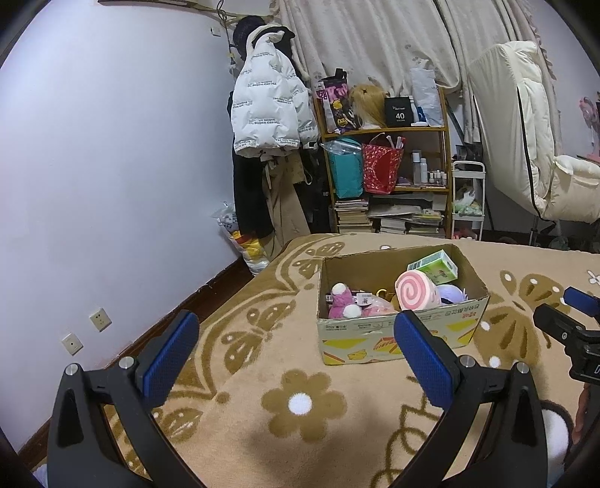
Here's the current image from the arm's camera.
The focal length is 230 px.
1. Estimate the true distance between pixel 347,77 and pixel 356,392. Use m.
1.469
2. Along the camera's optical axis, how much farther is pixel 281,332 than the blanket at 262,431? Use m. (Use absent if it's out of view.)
0.167
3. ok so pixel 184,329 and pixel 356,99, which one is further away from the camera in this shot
pixel 356,99
